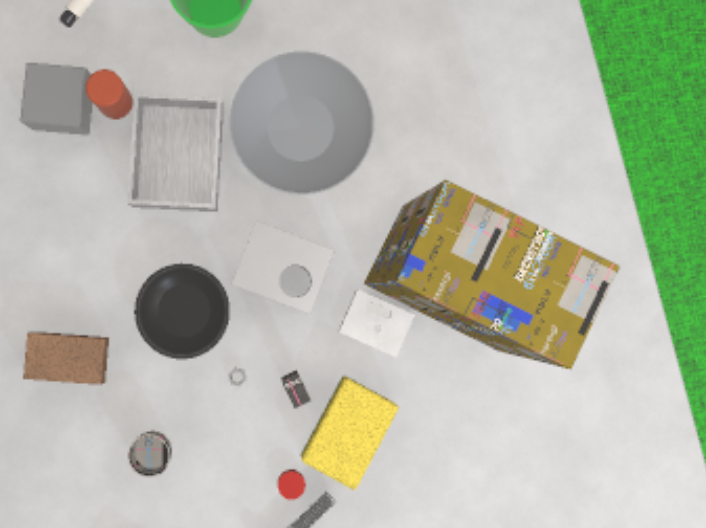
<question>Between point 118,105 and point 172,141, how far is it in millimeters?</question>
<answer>~78mm</answer>
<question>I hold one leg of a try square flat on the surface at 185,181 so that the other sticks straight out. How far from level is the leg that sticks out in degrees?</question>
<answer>~90 deg</answer>
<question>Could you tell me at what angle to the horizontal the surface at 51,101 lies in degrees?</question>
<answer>~0 deg</answer>
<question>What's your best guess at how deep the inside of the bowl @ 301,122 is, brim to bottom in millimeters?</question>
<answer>~34mm</answer>
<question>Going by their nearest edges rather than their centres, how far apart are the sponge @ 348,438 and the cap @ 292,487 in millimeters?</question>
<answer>~14mm</answer>
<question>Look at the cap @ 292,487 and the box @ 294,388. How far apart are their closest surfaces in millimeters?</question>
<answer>~66mm</answer>
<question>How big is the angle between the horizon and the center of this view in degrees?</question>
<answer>~85 deg</answer>
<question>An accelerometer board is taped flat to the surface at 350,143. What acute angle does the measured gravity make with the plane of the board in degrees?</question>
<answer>~48 deg</answer>
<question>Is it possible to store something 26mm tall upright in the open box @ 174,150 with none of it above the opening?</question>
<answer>yes</answer>
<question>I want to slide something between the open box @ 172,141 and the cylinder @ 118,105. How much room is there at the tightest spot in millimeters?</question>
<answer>~7mm</answer>
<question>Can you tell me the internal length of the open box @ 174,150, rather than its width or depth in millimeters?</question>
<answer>~101mm</answer>
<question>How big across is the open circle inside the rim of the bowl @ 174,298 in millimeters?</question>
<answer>~88mm</answer>
